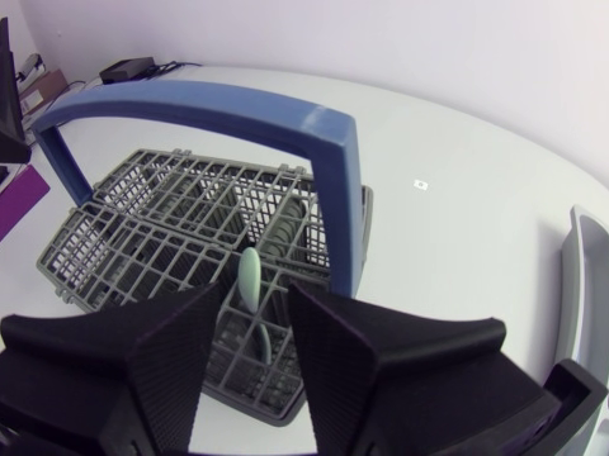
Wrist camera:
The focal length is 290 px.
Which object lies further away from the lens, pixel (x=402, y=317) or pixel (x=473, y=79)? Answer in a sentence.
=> Pixel (x=473, y=79) is more distant.
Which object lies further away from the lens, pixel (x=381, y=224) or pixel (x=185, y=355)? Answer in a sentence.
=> Pixel (x=381, y=224) is more distant.
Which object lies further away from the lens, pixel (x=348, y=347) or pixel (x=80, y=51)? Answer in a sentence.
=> Pixel (x=80, y=51) is more distant.
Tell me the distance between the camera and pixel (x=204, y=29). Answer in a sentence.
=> The camera is 24.6 inches from pixel (x=204, y=29).
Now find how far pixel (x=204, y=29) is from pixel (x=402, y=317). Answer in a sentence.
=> It's about 33.3 inches.
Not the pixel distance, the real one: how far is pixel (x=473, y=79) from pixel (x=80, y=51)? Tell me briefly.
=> 66.9 inches or so.
